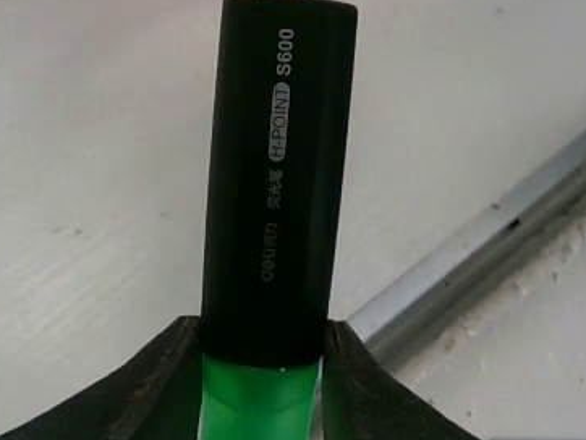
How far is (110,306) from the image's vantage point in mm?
266

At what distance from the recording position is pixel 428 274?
0.355 metres

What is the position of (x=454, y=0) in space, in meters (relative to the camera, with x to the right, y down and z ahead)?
(0.075, -0.102, 0.302)

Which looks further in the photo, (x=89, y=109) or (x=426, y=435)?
(x=89, y=109)

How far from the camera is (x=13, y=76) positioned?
22.6 cm

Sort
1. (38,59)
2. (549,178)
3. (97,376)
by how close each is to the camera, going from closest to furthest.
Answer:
(38,59) < (97,376) < (549,178)

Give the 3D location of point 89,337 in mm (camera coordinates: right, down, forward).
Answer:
(-86, 50, 265)

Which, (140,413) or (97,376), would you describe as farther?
(97,376)

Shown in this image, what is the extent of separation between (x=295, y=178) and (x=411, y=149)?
0.678 feet

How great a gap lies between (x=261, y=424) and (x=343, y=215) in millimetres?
180

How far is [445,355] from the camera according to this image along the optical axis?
368mm

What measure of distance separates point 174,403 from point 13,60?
0.163 m

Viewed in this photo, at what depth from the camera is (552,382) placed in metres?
0.423

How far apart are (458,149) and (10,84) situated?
0.697ft

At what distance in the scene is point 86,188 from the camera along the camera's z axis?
24.8 centimetres

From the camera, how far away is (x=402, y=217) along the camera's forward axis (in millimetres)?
324

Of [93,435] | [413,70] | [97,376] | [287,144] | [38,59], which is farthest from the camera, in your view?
[413,70]

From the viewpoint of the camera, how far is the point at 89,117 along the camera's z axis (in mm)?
242

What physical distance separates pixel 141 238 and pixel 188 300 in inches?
1.46

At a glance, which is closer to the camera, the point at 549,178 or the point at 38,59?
the point at 38,59

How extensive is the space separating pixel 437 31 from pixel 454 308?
0.512 feet

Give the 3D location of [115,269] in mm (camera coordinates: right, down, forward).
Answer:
(-74, 21, 262)

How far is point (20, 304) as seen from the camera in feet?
0.814
